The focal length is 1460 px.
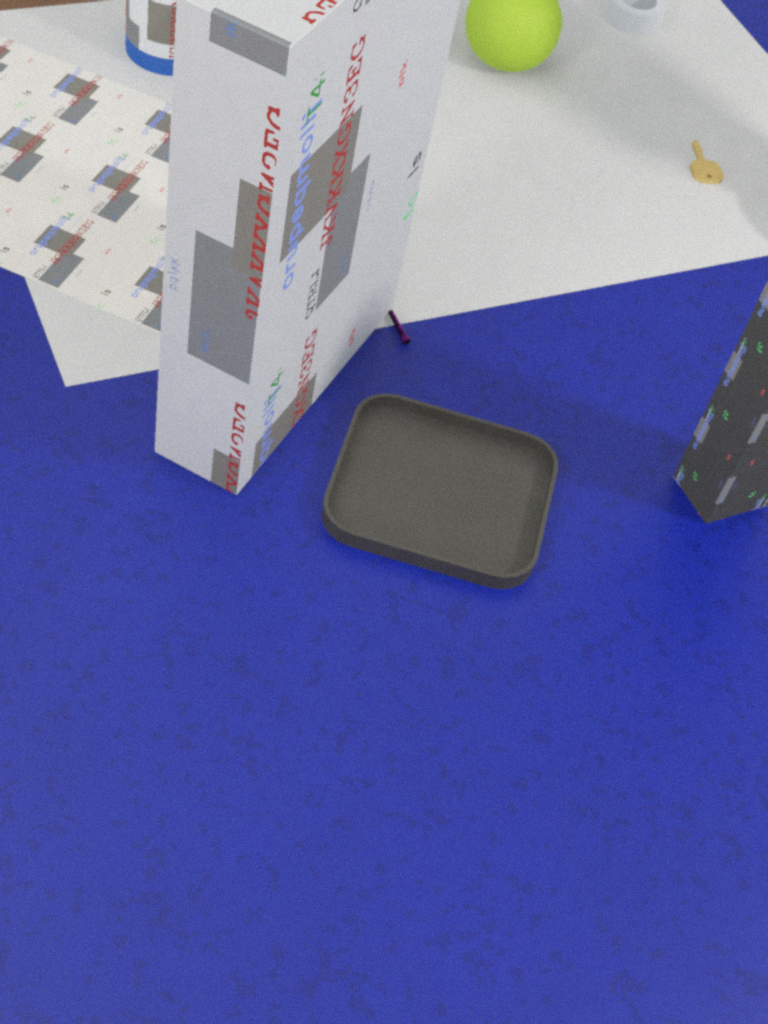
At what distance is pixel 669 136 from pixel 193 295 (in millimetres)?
532

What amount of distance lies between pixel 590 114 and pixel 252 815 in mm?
657

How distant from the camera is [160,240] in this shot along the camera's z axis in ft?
3.191

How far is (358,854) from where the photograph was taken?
722mm

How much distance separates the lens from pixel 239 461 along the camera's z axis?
2.708 ft

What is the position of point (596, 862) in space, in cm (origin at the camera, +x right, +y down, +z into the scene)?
(10.8, 17.8, 74.0)

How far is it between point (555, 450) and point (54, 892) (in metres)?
0.408

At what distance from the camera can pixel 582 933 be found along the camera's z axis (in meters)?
0.715

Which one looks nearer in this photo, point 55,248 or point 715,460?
point 715,460

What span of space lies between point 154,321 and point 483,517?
0.810 feet

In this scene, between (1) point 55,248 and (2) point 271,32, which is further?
(1) point 55,248

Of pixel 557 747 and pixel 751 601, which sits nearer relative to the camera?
pixel 557 747

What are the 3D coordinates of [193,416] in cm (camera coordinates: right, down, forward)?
(-10.7, -5.4, 81.8)

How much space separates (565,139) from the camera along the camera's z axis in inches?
43.75

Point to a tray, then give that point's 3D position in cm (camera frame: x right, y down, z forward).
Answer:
[441,491], at (3.4, -1.2, 87.2)

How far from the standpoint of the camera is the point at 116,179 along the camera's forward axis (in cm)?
100.4

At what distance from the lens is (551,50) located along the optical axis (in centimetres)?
113.0

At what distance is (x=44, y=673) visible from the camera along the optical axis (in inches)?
29.84
